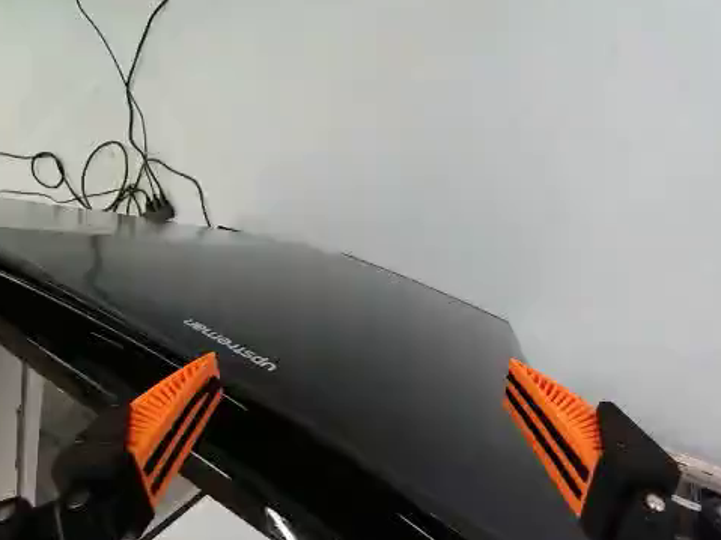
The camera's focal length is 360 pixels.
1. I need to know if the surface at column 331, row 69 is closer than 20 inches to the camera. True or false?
False
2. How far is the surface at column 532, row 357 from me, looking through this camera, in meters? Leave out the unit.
0.829
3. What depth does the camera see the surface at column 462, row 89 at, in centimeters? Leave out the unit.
88.5
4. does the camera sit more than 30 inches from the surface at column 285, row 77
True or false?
True
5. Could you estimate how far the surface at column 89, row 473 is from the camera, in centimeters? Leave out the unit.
10.3
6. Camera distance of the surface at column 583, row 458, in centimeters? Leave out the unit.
11.6
